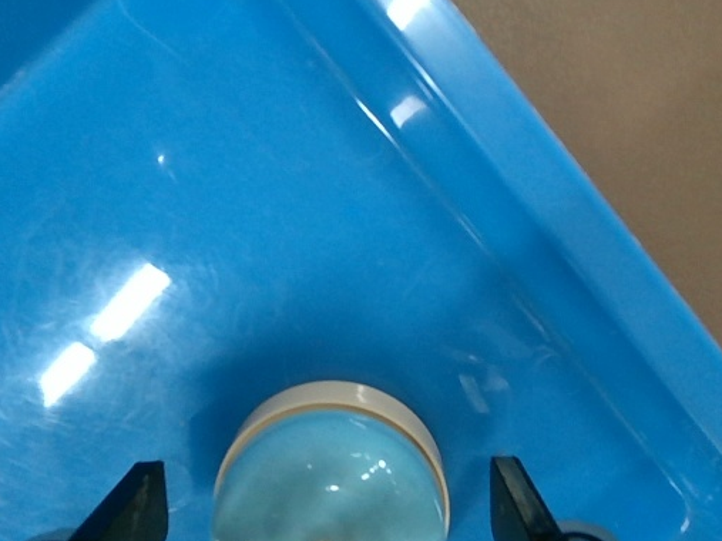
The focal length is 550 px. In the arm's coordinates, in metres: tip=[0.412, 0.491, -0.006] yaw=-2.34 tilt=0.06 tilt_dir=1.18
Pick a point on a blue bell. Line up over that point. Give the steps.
Blue bell: at (329, 494)
Spot straight below the gripper: (328, 469)
Gap right in the image ~ 0.005 m
Gap up in the image ~ 0.013 m, after correcting for the viewing angle (in raw pixels, the point is below the landing spot)
Image right, in the arm's axes = (cos(yaw), sin(yaw)) = (cos(-2.34), sin(-2.34)) = (-0.696, -0.718)
Image up, in the arm's axes = (-sin(yaw), cos(yaw)) = (0.718, -0.696)
Move = gap right * image right + gap up * image up = 0.005 * (-0.696, -0.718) + 0.013 * (0.718, -0.696) = (0.006, -0.013) m
New position = tip + move = (0.412, 0.491) + (0.006, -0.013) = (0.418, 0.478) m
Distance to move = sqrt(0.006**2 + (-0.013)**2) = 0.014 m
Lined up before the move (within 0.02 m)? 0.014 < 0.02, so yes
